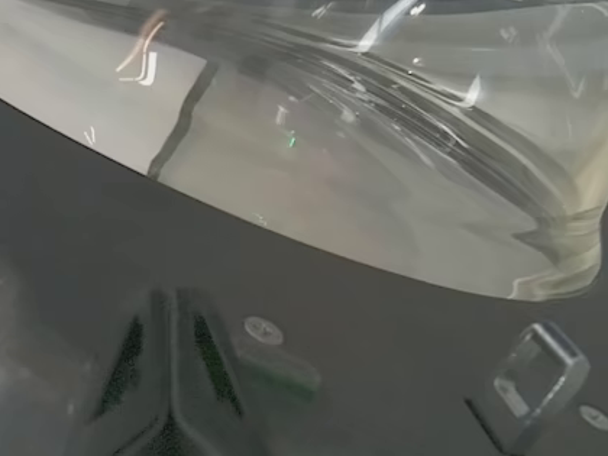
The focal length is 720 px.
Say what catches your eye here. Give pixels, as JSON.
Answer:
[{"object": "glass bowl", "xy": [307, 93]}, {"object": "small metal latch", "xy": [530, 384]}]

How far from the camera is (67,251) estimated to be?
0.120 m

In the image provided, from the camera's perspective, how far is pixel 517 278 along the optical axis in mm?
201

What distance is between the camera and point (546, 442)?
14.7 centimetres

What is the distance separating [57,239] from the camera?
122mm

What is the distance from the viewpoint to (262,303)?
0.457ft

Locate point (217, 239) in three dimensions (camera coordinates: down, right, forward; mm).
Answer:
(2, -18, 148)

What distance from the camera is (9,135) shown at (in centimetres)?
14.1

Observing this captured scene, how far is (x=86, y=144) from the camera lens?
0.161 meters

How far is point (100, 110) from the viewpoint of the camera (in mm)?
164
